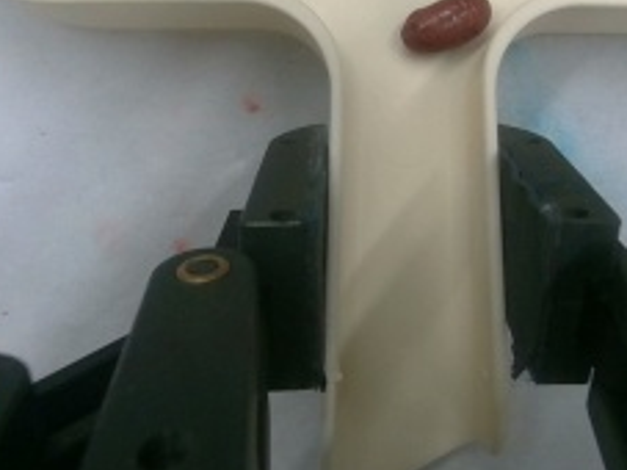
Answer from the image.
The depth of the spot at column 280, row 366 is 7.1 cm.
Of the spot at column 595, row 355 and the spot at column 515, row 78, the more remote from the camera is the spot at column 515, row 78.
The spot at column 9, row 53 is at a depth of 11.7 cm.
The estimated depth of the spot at column 468, row 247 from the camera is 9.3 cm.
From the lens, the spot at column 294, row 286 is about 6.8 cm away.
